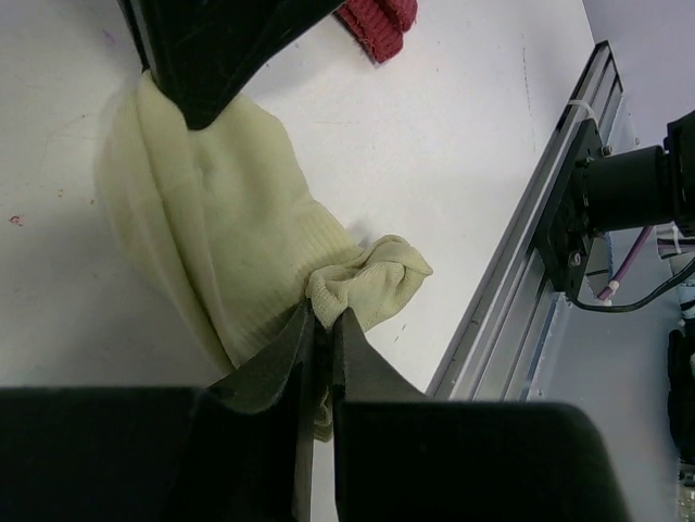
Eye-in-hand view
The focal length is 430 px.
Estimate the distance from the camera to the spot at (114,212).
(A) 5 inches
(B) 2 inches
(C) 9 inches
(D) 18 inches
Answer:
(A)
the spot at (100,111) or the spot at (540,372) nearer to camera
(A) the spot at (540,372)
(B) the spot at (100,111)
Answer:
(B)
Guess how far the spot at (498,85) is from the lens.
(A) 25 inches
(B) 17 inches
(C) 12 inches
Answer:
(C)
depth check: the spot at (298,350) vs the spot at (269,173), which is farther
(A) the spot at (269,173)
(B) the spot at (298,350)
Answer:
(A)
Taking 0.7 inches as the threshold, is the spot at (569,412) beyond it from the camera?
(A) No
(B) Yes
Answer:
(B)
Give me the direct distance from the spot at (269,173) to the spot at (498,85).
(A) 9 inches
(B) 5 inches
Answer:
(A)
